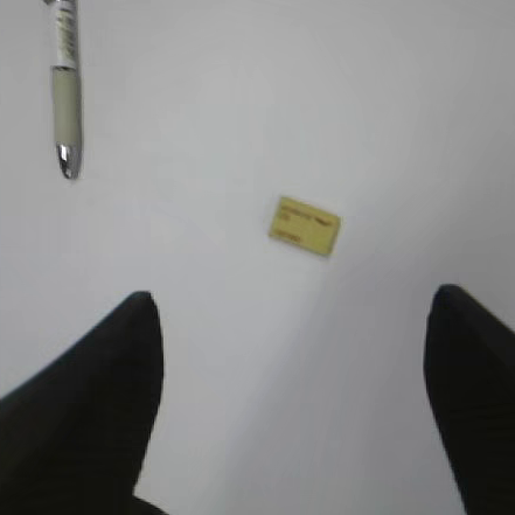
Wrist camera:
I need to know whether the pen @ (64, 62) is less than 11 inches from the hand's fingertips.
yes

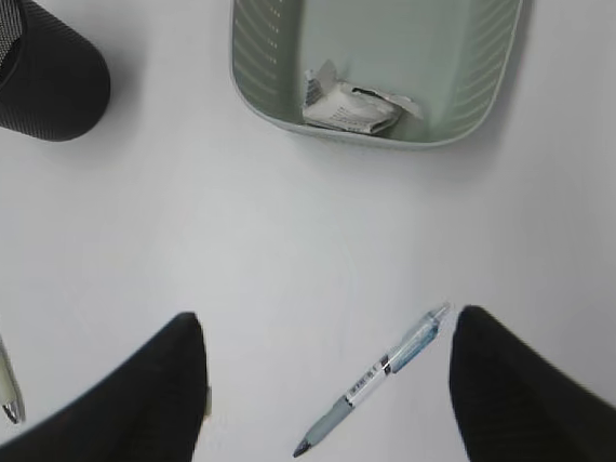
I need to know whether the pen @ (425, 330) is less than 20 inches from the hand's fingertips.
yes

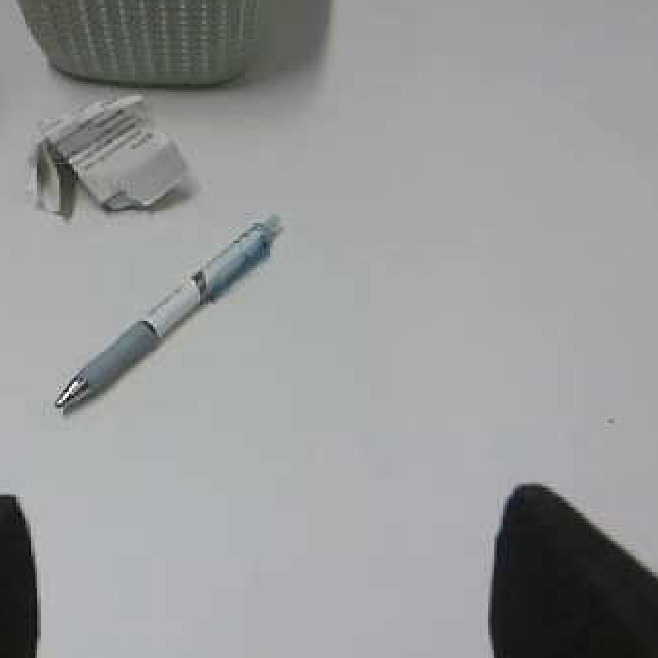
I need to know whether the pale blue pen @ (247, 251) is less than 6.7 inches from the hand's fingertips.
no

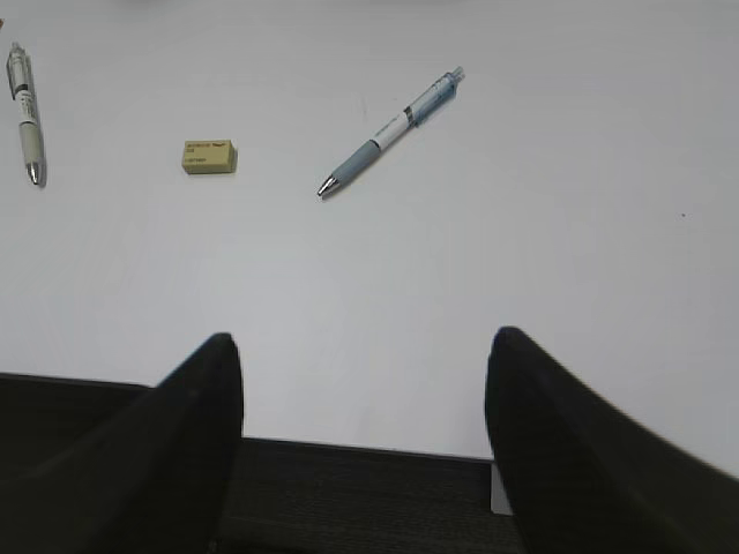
I need to know whether the eraser @ (206, 156) is less than 30 inches from the hand's fingertips.
yes

